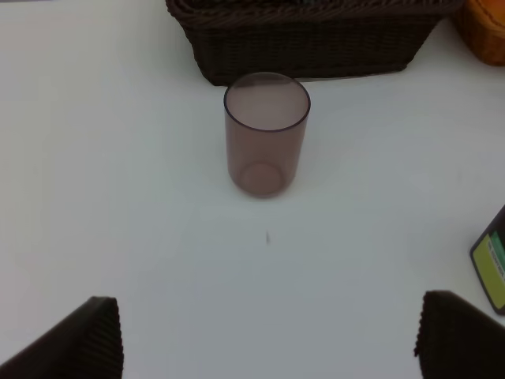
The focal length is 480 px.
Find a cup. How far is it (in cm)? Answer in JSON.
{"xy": [267, 104], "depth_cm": 39.8}
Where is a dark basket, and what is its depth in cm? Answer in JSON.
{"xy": [295, 39], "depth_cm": 47.4}
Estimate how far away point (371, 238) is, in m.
0.414
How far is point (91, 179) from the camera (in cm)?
43.9
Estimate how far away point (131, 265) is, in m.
0.387
